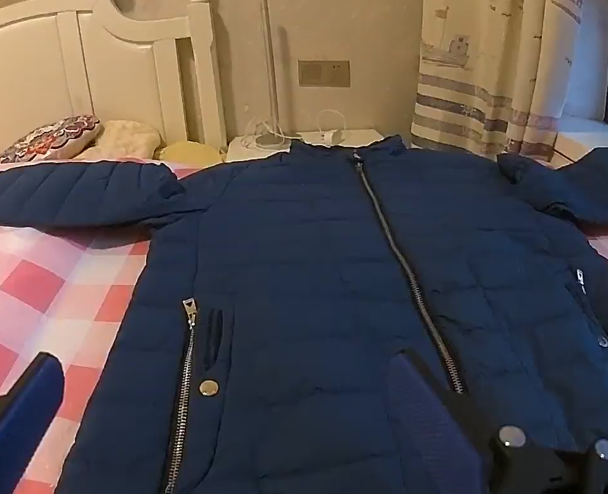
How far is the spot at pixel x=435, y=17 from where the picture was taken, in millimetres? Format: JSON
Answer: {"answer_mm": 950}
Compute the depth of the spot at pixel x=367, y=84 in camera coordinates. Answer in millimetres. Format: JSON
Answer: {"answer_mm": 1309}
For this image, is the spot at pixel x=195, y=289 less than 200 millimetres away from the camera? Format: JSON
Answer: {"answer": false}
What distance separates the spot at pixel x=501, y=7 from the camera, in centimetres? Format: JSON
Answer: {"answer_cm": 72.2}
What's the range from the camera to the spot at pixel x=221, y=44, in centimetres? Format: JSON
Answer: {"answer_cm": 116.4}
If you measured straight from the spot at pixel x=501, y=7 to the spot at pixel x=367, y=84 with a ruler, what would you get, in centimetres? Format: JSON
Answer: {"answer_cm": 64.2}
